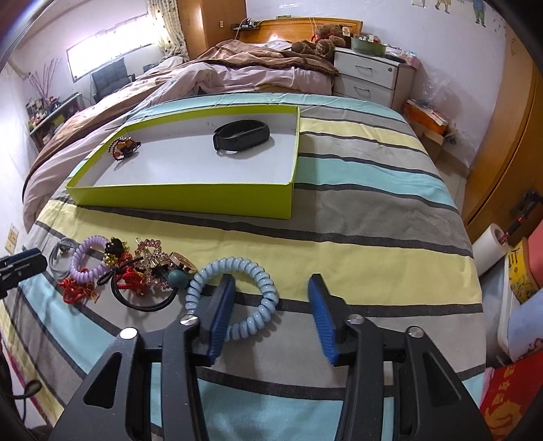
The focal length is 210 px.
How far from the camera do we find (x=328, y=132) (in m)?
0.24

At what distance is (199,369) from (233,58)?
1209mm

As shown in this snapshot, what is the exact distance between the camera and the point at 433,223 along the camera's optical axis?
0.468ft

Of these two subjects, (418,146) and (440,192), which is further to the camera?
(418,146)

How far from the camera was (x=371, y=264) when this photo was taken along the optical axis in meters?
0.13

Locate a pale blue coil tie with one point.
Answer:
(234, 299)

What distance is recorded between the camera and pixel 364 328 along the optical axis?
0.229ft

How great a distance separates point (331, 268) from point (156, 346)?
0.11m

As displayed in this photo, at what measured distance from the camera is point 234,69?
782mm

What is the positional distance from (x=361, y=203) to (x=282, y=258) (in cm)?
8.3

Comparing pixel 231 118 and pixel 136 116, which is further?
pixel 136 116

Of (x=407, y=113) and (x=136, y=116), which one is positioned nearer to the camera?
(x=136, y=116)

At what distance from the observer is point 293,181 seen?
132mm

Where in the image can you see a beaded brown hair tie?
[122,148]

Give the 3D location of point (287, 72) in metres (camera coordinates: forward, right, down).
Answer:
(0.836, 0.089, -0.781)

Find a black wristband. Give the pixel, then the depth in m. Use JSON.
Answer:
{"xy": [242, 135], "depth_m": 0.200}

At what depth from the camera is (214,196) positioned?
14.3 centimetres

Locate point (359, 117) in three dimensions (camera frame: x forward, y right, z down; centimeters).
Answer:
(26.9, 13.8, -17.1)

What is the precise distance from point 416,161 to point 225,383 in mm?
284

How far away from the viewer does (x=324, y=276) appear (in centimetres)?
12.7

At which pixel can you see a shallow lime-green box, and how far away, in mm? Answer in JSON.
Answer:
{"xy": [184, 198], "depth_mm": 149}
